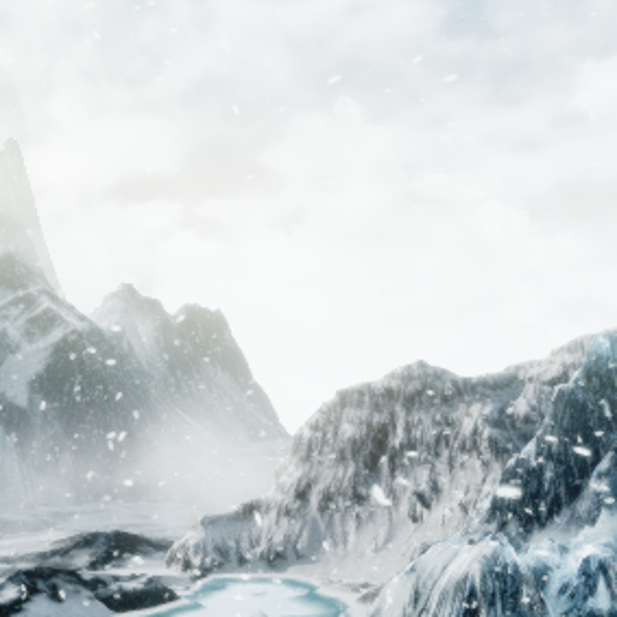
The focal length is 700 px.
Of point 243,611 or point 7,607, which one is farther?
point 243,611

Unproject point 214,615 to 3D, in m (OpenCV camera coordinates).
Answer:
(-2.16, 6.25, 15.75)

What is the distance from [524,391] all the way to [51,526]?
59.3 feet

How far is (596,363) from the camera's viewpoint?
18710 mm

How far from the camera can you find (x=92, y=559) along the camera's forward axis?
65.4 feet

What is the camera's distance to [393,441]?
71.5 feet

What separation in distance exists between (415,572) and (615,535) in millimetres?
3689

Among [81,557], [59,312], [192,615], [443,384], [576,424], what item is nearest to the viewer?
[192,615]

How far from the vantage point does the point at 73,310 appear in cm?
5204

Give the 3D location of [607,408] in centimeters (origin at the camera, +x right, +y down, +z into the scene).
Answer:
(623, 197, 1779)

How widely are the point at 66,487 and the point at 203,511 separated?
27.3 feet

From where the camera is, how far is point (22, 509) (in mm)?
32208

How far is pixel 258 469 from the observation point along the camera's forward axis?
173ft

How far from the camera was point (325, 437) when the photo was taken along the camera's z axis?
2282cm

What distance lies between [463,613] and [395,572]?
6.36m

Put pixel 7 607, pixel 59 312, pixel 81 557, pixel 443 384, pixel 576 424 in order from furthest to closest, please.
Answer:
pixel 59 312
pixel 443 384
pixel 81 557
pixel 576 424
pixel 7 607

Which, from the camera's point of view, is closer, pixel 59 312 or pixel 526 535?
pixel 526 535

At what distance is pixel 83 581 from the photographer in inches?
603

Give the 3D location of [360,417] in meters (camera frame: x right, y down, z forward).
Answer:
(1.28, 3.11, 22.76)

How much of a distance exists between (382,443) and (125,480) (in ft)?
70.5

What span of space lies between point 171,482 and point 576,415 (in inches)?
1065

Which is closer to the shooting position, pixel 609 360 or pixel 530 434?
pixel 609 360

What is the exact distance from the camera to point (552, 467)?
17.0m
